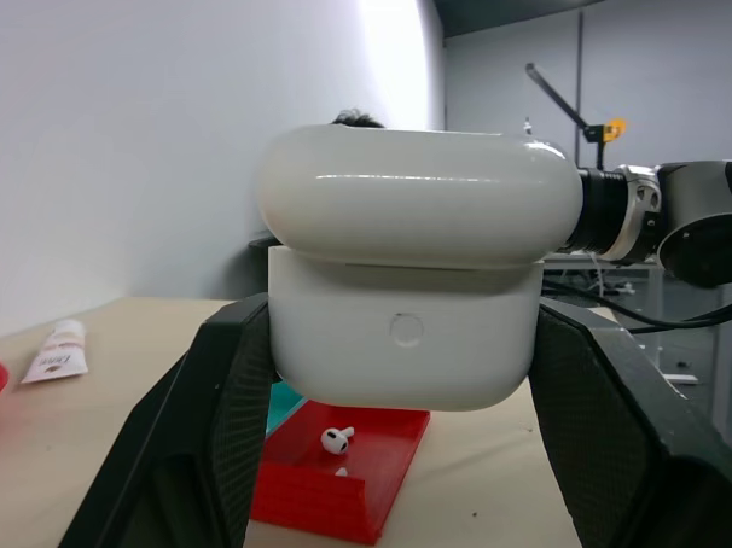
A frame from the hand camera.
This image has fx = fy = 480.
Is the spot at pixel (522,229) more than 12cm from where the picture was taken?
no
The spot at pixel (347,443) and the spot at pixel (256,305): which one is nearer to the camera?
spot at pixel (256,305)
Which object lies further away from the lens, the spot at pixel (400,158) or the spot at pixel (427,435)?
spot at pixel (427,435)
